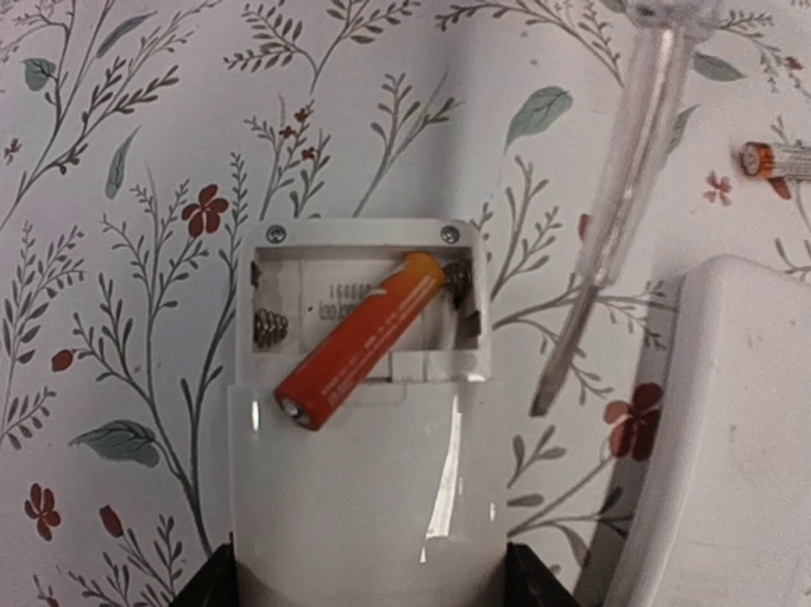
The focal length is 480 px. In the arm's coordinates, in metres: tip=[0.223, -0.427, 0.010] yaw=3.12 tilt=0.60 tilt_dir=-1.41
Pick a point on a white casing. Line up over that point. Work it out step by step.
White casing: at (367, 523)
Going straight down, the gripper lands at: (373, 569)
Gap right in the picture ≈ 0.001 m
Gap up in the picture ≈ 0.013 m
Picture right, in the arm's axes = (cos(yaw), sin(yaw)) = (cos(3.12), sin(3.12)) = (-1.000, 0.022)
Picture up, in the arm's axes = (-sin(yaw), cos(yaw)) = (-0.022, -1.000)
Move = gap right × picture right + gap up × picture up = 0.001 × (-1.000, 0.022) + 0.013 × (-0.022, -1.000) = (-0.001, -0.013) m
New position = tip + move = (0.223, -0.427) + (-0.001, -0.013) = (0.222, -0.440) m
Length of the move = √((-0.001)² + (-0.013)²) = 0.013 m
Lined up to begin with (within 0.02 m)? 0.013 < 0.02, so yes
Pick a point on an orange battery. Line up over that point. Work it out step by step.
Orange battery: at (345, 356)
Going straight down, the gripper lands at: (373, 569)
Gap right in the picture ≈ -0.002 m
Gap up in the picture ≈ 0.045 m
Picture right, in the arm's axes = (cos(yaw), sin(yaw)) = (cos(3.12), sin(3.12)) = (-1.000, 0.022)
Picture up, in the arm's axes = (-sin(yaw), cos(yaw)) = (-0.022, -1.000)
Move = gap right × picture right + gap up × picture up = -0.002 × (-1.000, 0.022) + 0.045 × (-0.022, -1.000) = (0.001, -0.045) m
New position = tip + move = (0.223, -0.427) + (0.001, -0.045) = (0.224, -0.472) m
Length of the move = √(0.001² + (-0.045)²) = 0.045 m
Lined up to begin with (within 0.02 m)? 0.045 ≥ 0.02, so no
